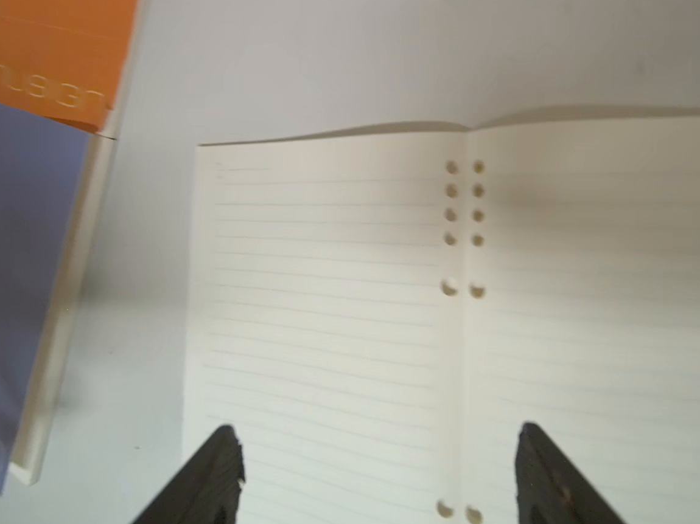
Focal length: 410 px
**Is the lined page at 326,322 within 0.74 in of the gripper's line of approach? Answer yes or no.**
No

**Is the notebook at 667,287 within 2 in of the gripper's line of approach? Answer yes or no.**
No

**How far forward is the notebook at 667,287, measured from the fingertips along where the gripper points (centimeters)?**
Roughly 6.7 cm

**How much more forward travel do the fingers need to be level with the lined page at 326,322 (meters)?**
Roughly 0.096 m

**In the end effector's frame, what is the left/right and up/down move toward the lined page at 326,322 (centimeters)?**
Left by 1.9 cm / down by 4.3 cm

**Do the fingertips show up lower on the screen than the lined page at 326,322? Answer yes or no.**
Yes

